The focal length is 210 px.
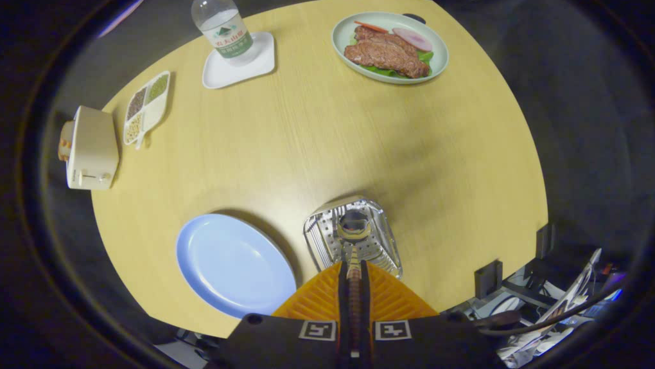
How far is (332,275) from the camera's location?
0.116 m

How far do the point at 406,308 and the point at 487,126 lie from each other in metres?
0.364

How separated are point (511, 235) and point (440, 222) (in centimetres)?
17.0

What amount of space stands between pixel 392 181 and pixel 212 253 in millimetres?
304

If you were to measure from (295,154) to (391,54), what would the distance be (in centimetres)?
23.6

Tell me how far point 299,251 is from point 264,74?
327 mm

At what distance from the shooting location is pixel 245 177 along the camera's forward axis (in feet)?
0.966

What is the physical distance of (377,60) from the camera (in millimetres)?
265

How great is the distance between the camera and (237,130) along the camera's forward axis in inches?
11.71

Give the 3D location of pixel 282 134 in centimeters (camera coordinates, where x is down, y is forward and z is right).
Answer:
(-8.3, 29.5, -6.8)

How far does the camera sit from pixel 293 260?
11.19 inches

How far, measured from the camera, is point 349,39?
0.286 meters

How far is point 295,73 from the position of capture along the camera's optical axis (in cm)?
29.8

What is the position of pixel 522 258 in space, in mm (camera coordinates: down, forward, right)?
(175, 257, 379)

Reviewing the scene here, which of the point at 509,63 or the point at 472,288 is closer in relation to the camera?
the point at 472,288

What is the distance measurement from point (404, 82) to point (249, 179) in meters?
0.286

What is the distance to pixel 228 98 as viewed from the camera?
29.9 centimetres

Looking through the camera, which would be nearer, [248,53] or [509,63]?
[248,53]

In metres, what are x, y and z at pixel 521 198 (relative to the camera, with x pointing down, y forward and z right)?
(0.033, 0.265, 0.354)

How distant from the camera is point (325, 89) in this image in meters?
0.296
